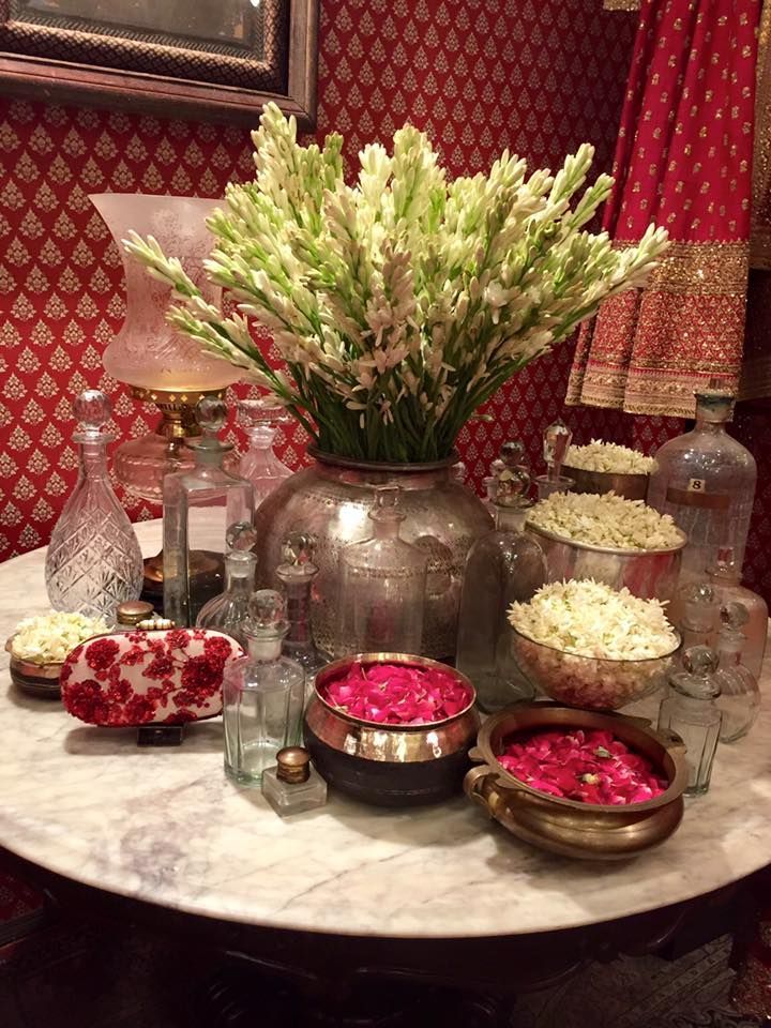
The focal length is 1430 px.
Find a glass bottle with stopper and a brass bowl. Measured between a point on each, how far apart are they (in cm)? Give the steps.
Glass bottle with stopper: at (499, 588), depth ≈ 169.0 cm
Brass bowl: at (575, 814), depth ≈ 139.8 cm
Gap in the image plane ≈ 21.2 cm
Depth gap = 169.0 - 139.8 = 29.2 cm
Straight-line distance = sqrt(gap in the image plane^2 + depth gap^2) = sqrt(21.2^2 + 29.2^2) = 36.1 cm
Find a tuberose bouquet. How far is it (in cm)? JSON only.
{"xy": [395, 284], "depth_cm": 152.2}
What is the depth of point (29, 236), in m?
2.341
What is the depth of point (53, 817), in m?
1.466
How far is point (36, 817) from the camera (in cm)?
146.4
